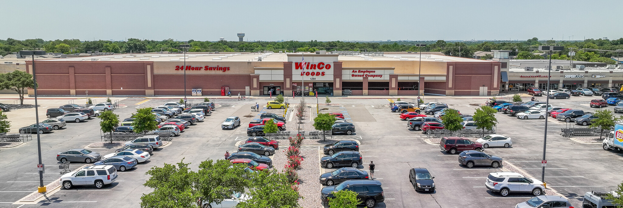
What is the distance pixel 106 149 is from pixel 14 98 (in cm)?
4549

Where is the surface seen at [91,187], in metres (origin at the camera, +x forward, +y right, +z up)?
(26.50, -13.60, -5.14)

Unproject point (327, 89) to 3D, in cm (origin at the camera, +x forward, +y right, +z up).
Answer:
(7475, 279, 260)

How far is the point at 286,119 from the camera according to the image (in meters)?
51.1

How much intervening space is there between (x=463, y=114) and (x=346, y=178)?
32628mm

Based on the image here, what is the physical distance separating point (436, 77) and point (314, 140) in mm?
41572

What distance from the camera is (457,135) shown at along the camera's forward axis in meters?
40.7

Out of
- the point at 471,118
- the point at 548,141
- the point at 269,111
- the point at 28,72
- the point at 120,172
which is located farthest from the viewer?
the point at 28,72

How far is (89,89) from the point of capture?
72.2m

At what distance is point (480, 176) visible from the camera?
28.2 metres

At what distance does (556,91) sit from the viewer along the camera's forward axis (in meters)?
71.4

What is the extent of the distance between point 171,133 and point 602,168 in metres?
35.5

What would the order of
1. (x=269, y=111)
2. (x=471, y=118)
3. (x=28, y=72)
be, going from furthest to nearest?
(x=28, y=72)
(x=269, y=111)
(x=471, y=118)

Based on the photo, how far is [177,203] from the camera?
51.4ft

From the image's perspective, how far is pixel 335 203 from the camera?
16.0 metres

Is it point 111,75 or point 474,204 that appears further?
point 111,75

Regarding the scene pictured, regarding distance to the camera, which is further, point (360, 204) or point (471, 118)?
point (471, 118)

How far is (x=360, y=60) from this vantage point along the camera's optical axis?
256 feet

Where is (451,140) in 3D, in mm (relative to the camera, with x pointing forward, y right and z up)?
(34156, 11171, -2935)

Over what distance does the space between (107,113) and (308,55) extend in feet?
129

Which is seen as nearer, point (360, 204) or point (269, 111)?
point (360, 204)

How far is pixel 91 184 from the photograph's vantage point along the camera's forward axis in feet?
86.3

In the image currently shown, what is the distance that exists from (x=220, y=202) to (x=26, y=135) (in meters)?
33.0
